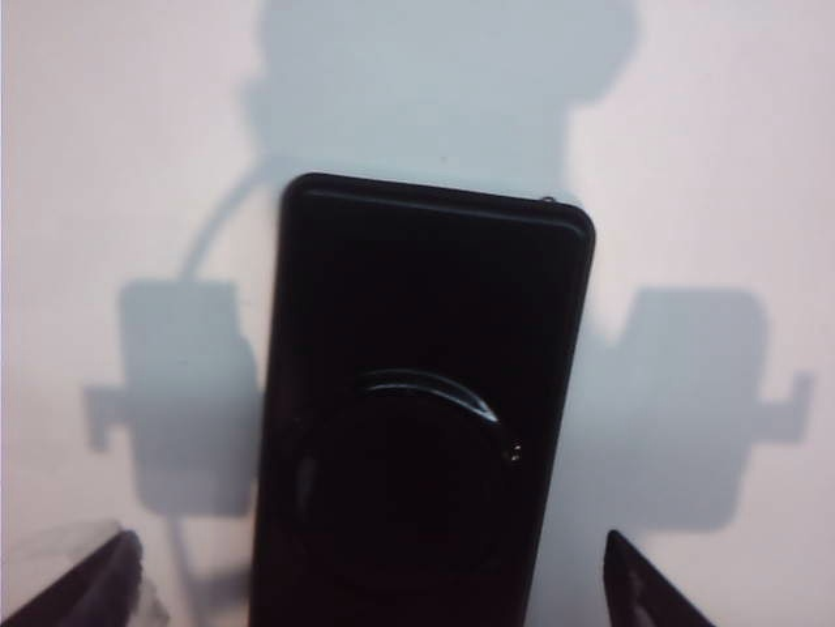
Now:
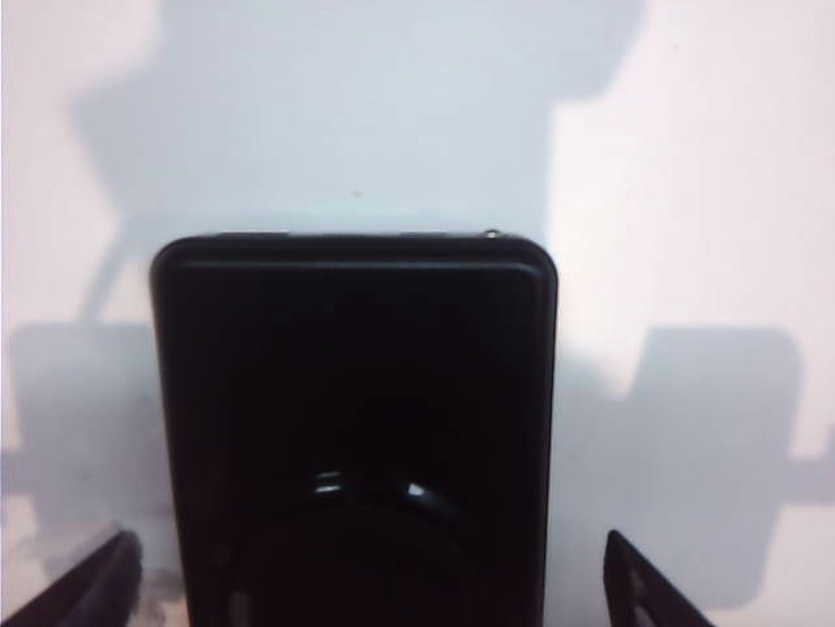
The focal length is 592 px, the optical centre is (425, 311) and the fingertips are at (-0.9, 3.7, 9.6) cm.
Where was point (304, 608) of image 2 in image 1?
[357, 478]
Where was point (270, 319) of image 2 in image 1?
[371, 244]
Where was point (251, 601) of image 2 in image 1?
[316, 465]
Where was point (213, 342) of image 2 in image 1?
[324, 258]
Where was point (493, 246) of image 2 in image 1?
[549, 207]
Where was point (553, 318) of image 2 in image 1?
[587, 270]
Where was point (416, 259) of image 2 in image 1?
[491, 211]
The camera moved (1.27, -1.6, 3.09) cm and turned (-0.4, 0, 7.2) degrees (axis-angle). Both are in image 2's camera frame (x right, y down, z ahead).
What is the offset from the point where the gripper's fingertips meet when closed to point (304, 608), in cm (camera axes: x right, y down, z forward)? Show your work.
Same point in image 1: (357, 478)
Lens distortion: small
Without the rotation = (357, 478) rotated by (0.4, 0, -7.2) degrees = (378, 481)
Shift in y = 481 - 608 = -127 px
Pixels from centre = 481 - 311 = 170 px
Depth = (focal length * move down - pixels from centre * move ahead) / shift = (592 * (-1.6) - 170 * 3.09) / (-127) = (-947.2 - 525.3) / (-127) = -1472.5 / (-127) = 11.6 cm
Right of the camera = (x - centre x) * depth / focal length = (304 - 425) * 11.6 / 592 = -2.4 cm
Down from the camera = (y - centre y) * depth / focal length = (608 - 311) * 11.6 / 592 = 5.8 cm
Offset = (right, down, depth) - fingertips = (-2.4, 5.8, 11.6) - (-0.9, 3.7, 9.6) = (-1.5, 2.1, 2.0) cm
Between the fingers? no
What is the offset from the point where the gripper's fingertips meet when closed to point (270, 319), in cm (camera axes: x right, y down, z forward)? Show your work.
Same point in image 1: (371, 244)
Lens distortion: small
Without the rotation = (371, 244) rotated by (0.4, 0, -7.2) degrees = (363, 247)
Shift in x = 363 - 270 = 93 px
Pixels from centre = 363 - 425 = -62 px
Depth = (focal length * move right - pixels from centre * move ahead) / shift = (592 * 1.27 - (-62) * 3.09) / 93 = (751.84 - (-191.58)) / 93 = 943.42 / 93 = 10.1 cm
Right of the camera = (x - centre x) * depth / focal length = (270 - 425) * 10.1 / 592 = -2.6 cm
Down from the camera = (y - centre y) * depth / focal length = (319 - 311) * 10.1 / 592 = 0.1 cm
Offset = (right, down, depth) - fingertips = (-2.6, 0.1, 10.1) - (-0.9, 3.7, 9.6) = (-1.7, -3.6, 0.5) cm
Between the fingers? no
